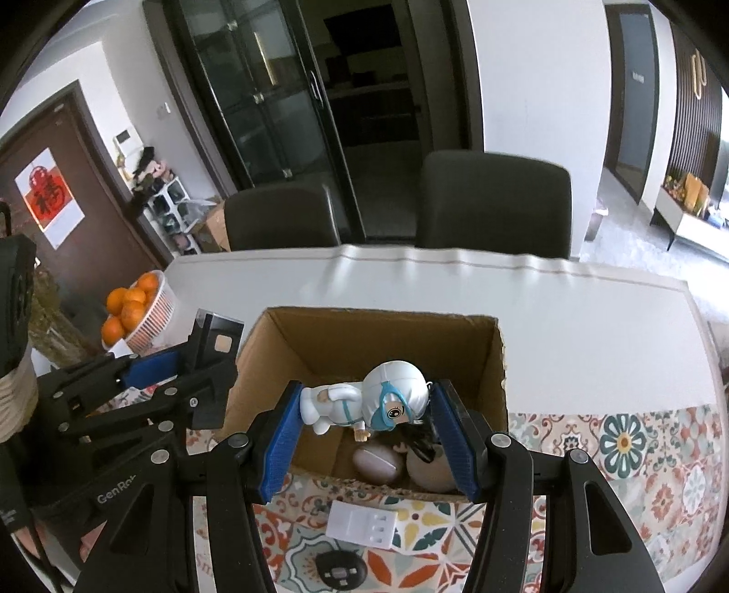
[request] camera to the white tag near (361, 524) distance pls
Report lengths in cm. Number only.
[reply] 24.7
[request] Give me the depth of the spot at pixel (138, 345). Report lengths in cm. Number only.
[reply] 48.2
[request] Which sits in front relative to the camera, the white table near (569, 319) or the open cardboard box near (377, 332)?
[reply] open cardboard box
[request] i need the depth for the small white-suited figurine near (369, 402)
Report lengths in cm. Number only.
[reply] 10.2
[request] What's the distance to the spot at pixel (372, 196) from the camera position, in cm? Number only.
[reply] 211.8
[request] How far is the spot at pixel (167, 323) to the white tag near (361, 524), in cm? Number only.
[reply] 61.1
